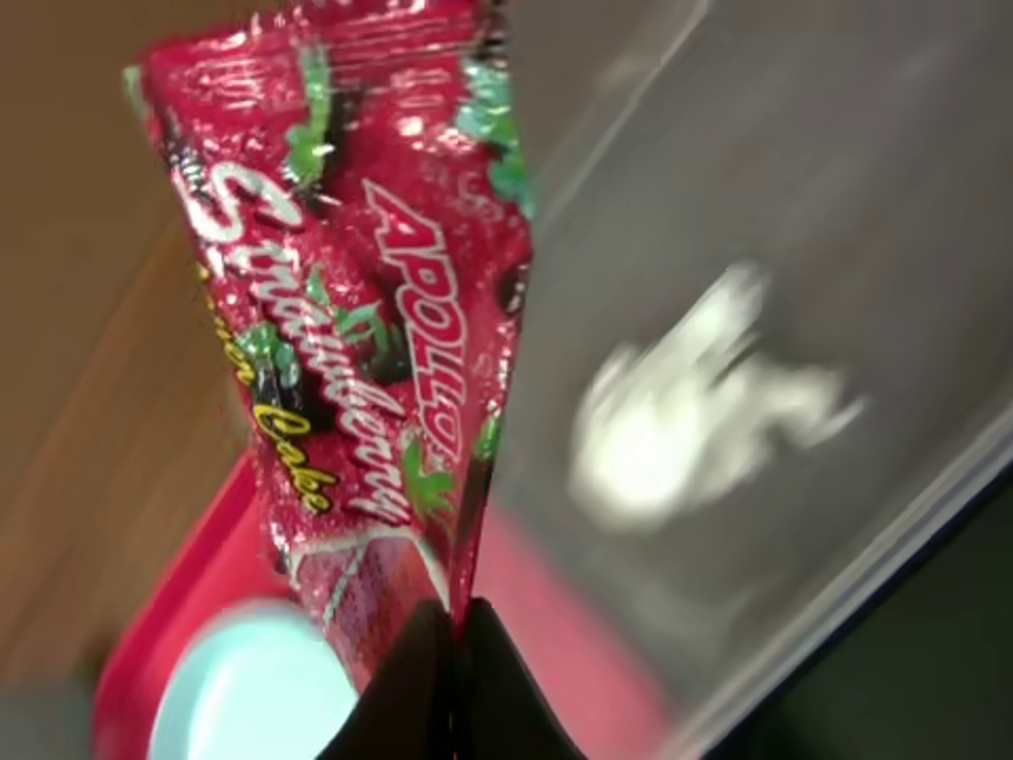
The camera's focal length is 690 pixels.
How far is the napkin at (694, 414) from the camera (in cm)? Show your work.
True span ≈ 8.7 cm
Endpoints: (575, 502), (769, 360)
Apparent span = √((769 - 575)² + (502 - 360)²) = 240 px
Depth = focal length × true span / apparent span = 690 × 8.7 / 240 = 25.0 cm
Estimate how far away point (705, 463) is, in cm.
24.3
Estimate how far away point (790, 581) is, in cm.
22.2
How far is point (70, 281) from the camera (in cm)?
45.5
